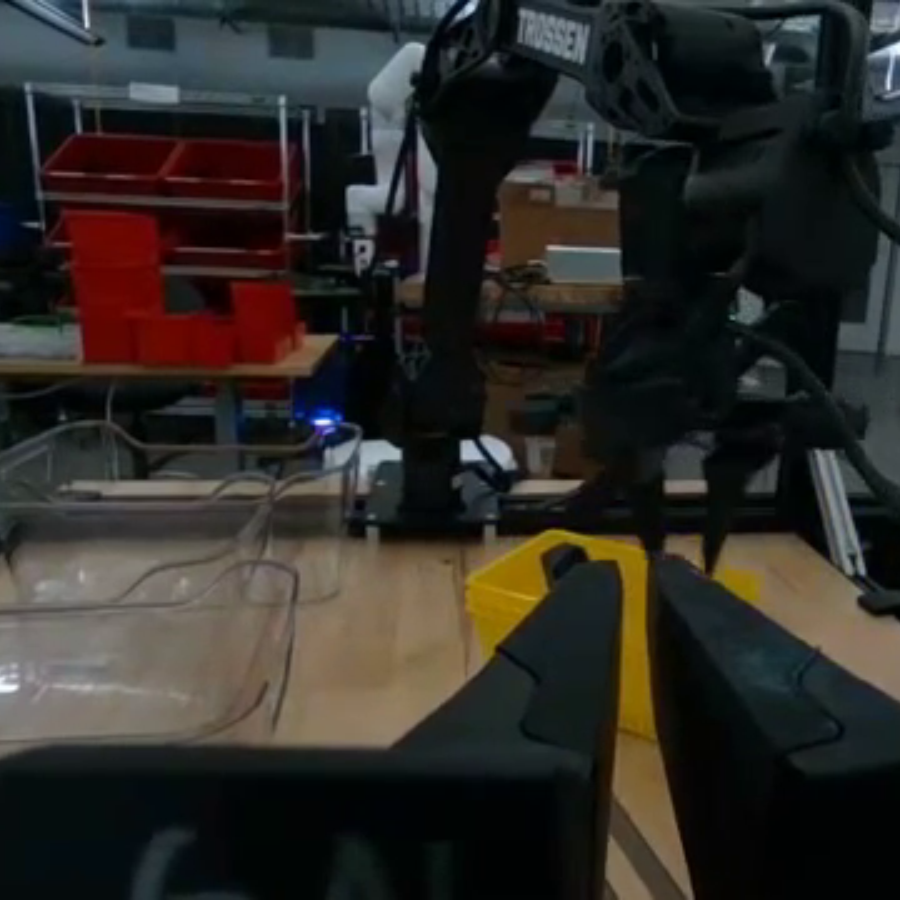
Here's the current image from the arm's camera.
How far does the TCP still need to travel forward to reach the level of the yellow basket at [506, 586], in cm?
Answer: Approx. 35 centimeters.
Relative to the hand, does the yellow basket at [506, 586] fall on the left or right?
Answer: The yellow basket at [506, 586]? left.
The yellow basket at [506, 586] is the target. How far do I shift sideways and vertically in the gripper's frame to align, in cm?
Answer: It's 5 centimeters to the left and 19 centimeters down.
